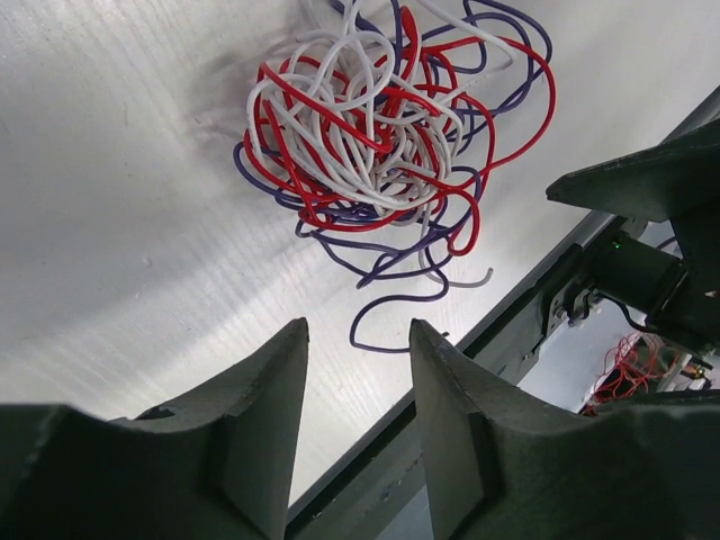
Question: Find the distance between pixel (x=243, y=323) and the camera. Roughly is fine. Reply in plain English.
Answer: It's 0.18 metres away.

Question: What's the distance from my viewpoint to pixel (x=80, y=354)? Roughly is fine. Reply in plain English.
Answer: Roughly 0.14 metres from the viewpoint.

Question: checking depth order, pixel (x=471, y=75) or pixel (x=47, y=143) nearer the camera? Reply in plain English.
Answer: Pixel (x=47, y=143) is closer.

Question: I wonder if pixel (x=575, y=384) is further away from the camera than pixel (x=200, y=356).
Answer: Yes

Question: Guess how far pixel (x=663, y=448) is from the lens. Roughly is fine. Reply in plain English.
Answer: Its depth is about 0.03 metres.

Question: What is the Euclidean distance between pixel (x=575, y=384) and pixel (x=663, y=448)? Roughly is fine. Reply in plain English.
Answer: The distance is about 0.79 metres.

